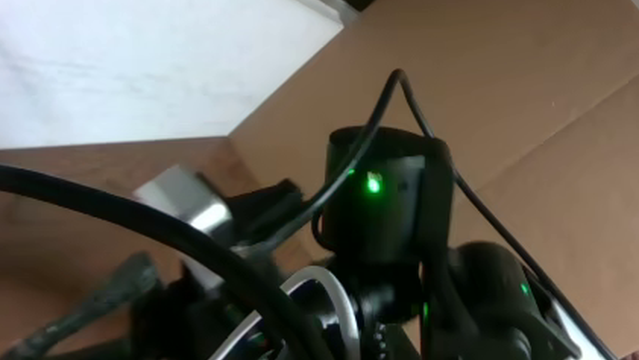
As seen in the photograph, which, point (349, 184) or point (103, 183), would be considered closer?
point (349, 184)

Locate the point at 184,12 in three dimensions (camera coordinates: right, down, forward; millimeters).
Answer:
(-168, -209, 627)

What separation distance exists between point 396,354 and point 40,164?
27.56 inches

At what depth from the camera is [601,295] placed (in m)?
0.855

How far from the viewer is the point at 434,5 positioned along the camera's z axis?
90.2cm

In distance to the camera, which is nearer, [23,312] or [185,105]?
[23,312]

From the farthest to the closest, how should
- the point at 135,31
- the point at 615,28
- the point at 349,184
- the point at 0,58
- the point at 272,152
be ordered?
the point at 272,152, the point at 615,28, the point at 135,31, the point at 0,58, the point at 349,184

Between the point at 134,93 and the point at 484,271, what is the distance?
1.937ft

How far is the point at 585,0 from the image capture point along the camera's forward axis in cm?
80.9

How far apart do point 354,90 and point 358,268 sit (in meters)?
0.752

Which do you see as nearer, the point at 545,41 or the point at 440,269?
the point at 440,269

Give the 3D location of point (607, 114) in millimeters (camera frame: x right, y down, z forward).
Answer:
(501, -113, 819)

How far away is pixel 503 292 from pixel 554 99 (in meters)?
0.697

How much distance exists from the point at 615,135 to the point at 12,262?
902mm

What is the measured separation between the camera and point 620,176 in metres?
0.824

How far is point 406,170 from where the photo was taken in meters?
0.245

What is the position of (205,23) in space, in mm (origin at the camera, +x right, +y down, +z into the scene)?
(-153, -212, 677)

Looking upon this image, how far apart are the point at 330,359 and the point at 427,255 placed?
196mm

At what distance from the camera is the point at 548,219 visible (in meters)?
0.875

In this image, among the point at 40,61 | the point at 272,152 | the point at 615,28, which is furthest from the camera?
the point at 272,152

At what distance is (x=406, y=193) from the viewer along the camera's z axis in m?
0.248

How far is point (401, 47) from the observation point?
3.064 feet

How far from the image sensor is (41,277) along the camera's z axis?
570 mm
